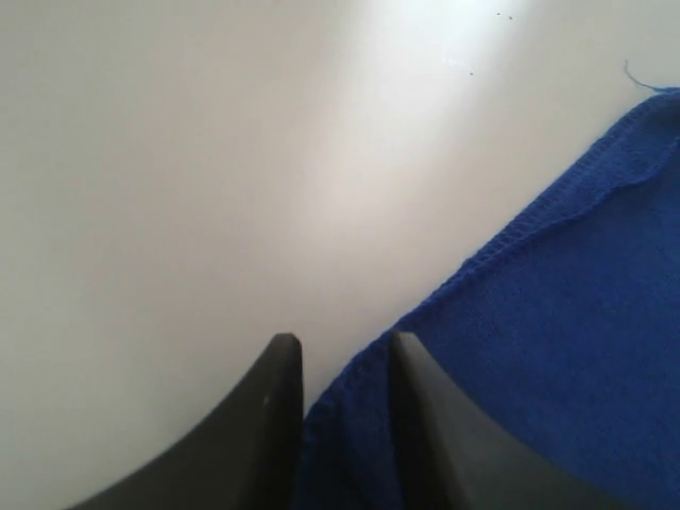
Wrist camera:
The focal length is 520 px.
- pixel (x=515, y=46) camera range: 0.279 m
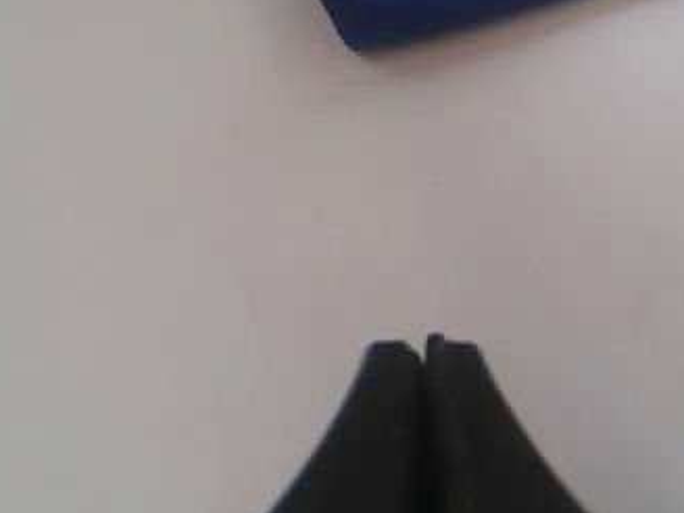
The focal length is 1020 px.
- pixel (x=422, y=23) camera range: 0.331 m
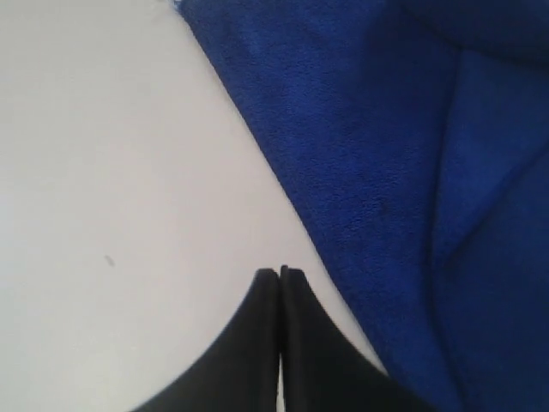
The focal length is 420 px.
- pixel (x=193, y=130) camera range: 0.226 m
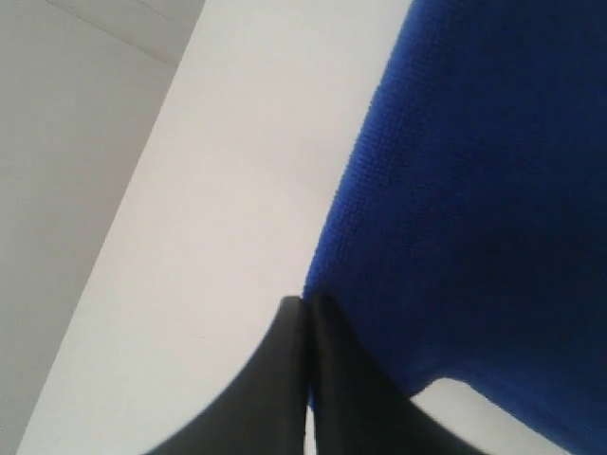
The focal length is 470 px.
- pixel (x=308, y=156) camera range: 0.271 m
